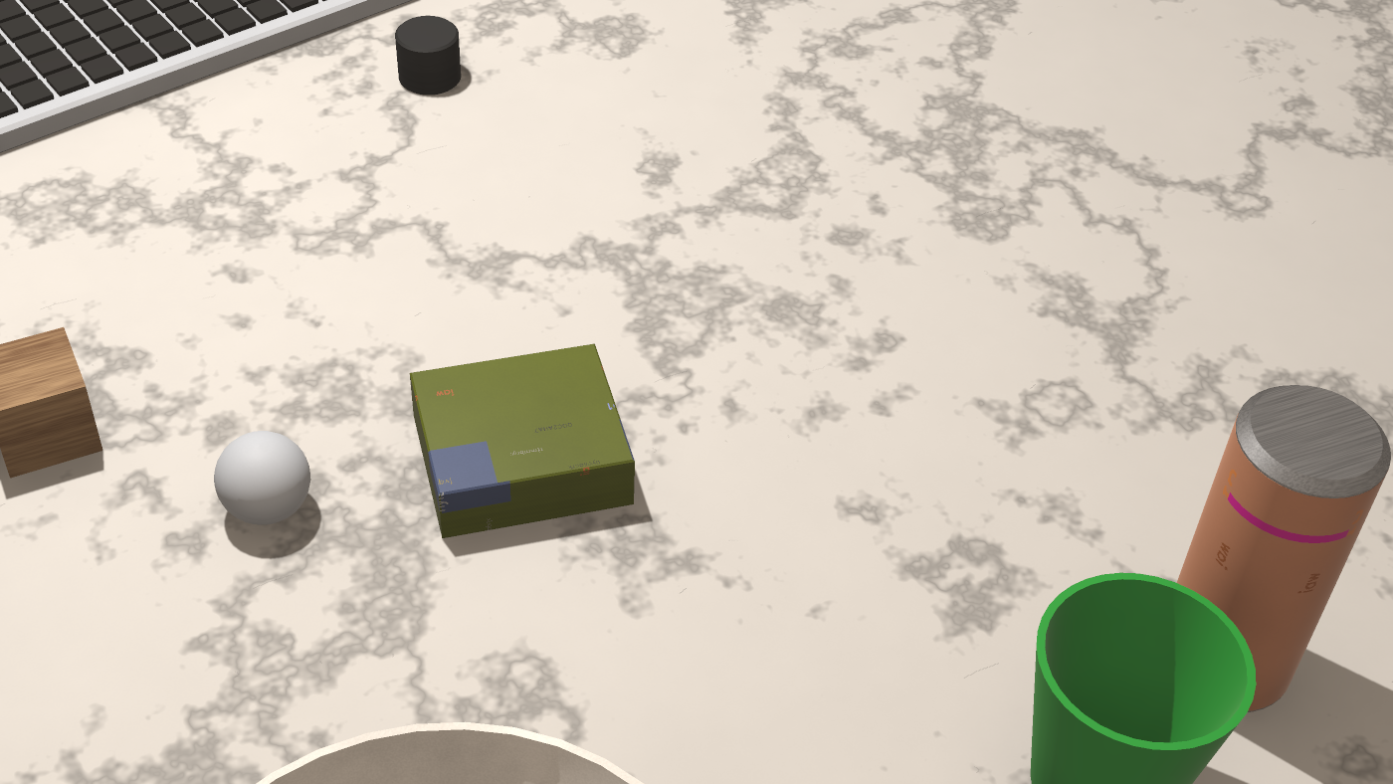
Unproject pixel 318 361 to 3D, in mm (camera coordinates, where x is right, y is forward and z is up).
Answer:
(-170, 830, 14)

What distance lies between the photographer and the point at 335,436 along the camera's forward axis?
0.798m

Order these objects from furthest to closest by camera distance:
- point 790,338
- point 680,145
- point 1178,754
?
1. point 680,145
2. point 790,338
3. point 1178,754

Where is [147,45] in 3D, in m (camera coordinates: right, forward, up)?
(-0.289, 0.970, 0.182)

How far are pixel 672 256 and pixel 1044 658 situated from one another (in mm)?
329

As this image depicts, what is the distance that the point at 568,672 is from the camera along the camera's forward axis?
71.6cm

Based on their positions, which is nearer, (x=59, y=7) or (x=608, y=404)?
(x=608, y=404)

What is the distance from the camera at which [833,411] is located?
0.822 m

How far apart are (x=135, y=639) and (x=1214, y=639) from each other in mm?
407

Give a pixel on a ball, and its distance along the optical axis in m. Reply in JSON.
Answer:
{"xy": [262, 478], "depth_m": 0.735}

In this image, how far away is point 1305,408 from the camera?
64.5 centimetres

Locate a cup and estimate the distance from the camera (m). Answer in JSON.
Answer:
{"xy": [1134, 683], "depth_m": 0.688}

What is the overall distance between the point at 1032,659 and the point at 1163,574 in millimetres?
75

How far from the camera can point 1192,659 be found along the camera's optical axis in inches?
26.22

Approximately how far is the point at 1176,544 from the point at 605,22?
44.7 cm

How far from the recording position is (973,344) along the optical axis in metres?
0.856

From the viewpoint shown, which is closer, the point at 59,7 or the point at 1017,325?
the point at 1017,325

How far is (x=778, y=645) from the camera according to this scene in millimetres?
729

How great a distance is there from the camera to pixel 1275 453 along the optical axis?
0.629 meters
